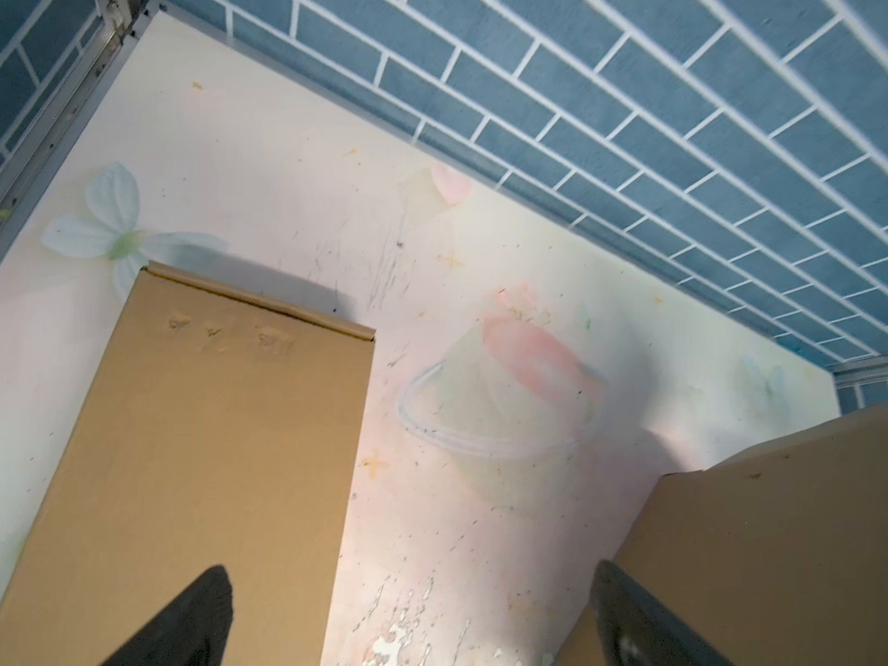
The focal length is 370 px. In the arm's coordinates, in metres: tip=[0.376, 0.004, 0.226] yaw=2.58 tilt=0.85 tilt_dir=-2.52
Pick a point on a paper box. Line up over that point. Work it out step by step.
Paper box: pixel (783, 548)
Going straight down, the gripper lands at: (301, 526)
Offset right in the image ≈ 0.304 m
Offset up in the image ≈ -0.016 m
Image right, in the arm's axes = (cos(yaw), sin(yaw)) = (cos(2.58), sin(2.58)) = (-0.846, 0.533)
Image up, in the arm's axes = (-sin(yaw), cos(yaw)) = (-0.533, -0.846)
Move = offset right · image right + offset up · image up = 0.304 · (-0.846, 0.533) + (-0.016) · (-0.533, -0.846) = (-0.249, 0.176) m
Goal = tip + move = (0.376, 0.004) + (-0.249, 0.176) = (0.127, 0.180) m
Distance to move = √((-0.249)² + 0.176²) = 0.305 m
Already lined up (within 0.02 m)? 0.305 ≥ 0.02, so no
